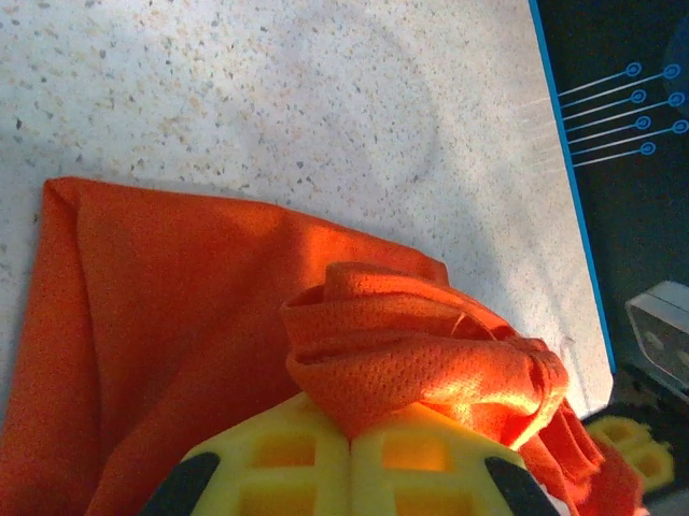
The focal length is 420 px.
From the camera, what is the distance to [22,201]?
0.425 ft

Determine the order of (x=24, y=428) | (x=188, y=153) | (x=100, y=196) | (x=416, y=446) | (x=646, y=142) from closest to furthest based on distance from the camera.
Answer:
(x=416, y=446), (x=24, y=428), (x=100, y=196), (x=188, y=153), (x=646, y=142)

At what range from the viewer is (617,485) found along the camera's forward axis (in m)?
0.183

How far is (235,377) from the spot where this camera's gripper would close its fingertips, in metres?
0.082

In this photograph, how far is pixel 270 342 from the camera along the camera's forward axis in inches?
6.93

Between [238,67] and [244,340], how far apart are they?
0.126m

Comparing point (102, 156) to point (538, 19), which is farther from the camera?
point (538, 19)

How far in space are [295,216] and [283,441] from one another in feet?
0.465

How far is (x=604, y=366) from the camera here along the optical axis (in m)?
0.624

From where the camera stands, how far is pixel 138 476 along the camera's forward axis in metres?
0.131

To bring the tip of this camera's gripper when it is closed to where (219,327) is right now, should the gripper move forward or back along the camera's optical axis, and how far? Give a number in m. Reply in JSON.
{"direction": "forward", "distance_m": 0.075}

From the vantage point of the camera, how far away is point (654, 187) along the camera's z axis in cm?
59.6

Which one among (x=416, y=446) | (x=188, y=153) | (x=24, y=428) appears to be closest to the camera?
(x=416, y=446)

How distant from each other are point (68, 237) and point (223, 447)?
0.348ft

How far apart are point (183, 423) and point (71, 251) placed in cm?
6.9

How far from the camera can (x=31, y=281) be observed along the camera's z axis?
5.03 inches

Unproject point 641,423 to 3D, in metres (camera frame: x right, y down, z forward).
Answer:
(0.150, 0.084, 0.209)

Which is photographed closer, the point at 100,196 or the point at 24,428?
the point at 24,428

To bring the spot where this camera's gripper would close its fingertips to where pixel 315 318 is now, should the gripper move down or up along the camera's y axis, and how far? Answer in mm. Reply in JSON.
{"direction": "up", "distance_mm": 23}

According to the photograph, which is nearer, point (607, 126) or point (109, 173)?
point (109, 173)

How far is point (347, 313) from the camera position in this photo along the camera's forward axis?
0.261 feet

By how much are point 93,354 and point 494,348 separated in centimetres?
12.4

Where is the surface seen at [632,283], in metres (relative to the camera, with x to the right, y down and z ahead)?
(0.453, 0.041, 0.652)

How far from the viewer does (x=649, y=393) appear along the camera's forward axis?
0.728ft

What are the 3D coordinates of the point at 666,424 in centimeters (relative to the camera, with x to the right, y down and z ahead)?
(15.9, 8.2, 20.5)

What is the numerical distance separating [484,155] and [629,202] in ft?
1.229

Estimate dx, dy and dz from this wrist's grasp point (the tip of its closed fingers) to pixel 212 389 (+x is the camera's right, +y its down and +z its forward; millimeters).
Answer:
(-50, 15, 62)
